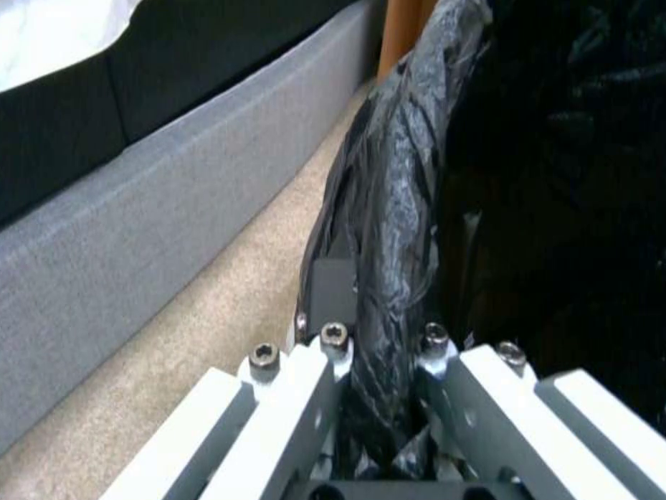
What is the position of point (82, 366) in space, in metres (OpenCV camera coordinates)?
(-0.306, 0.106, 0.420)

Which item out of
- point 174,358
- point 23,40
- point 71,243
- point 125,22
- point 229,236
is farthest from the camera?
point 229,236

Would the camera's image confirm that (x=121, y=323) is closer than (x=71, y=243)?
No

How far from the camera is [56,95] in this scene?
0.33 metres

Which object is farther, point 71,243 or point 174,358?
point 174,358

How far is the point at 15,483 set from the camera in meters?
0.36

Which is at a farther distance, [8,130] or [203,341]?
[203,341]

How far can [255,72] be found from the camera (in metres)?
0.61

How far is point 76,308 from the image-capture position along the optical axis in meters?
0.39

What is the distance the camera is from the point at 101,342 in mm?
433

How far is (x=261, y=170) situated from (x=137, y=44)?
26.4cm

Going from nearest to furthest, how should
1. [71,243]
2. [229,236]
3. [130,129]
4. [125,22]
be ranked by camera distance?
[125,22] → [71,243] → [130,129] → [229,236]

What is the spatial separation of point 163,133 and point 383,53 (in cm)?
63.5

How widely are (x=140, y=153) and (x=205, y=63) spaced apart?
0.464 feet

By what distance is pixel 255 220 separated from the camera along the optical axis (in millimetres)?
659

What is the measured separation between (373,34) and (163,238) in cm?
79.5

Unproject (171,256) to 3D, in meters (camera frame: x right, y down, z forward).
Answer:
(-0.227, 0.007, 0.490)

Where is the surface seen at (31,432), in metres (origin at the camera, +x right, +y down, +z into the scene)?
(-0.344, 0.157, 0.392)

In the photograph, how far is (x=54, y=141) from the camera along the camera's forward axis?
338mm

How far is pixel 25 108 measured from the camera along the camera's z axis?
308 mm

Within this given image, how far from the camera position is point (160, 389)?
0.44 metres

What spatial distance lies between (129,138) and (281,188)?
1.078ft

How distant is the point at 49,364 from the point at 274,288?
0.963 feet
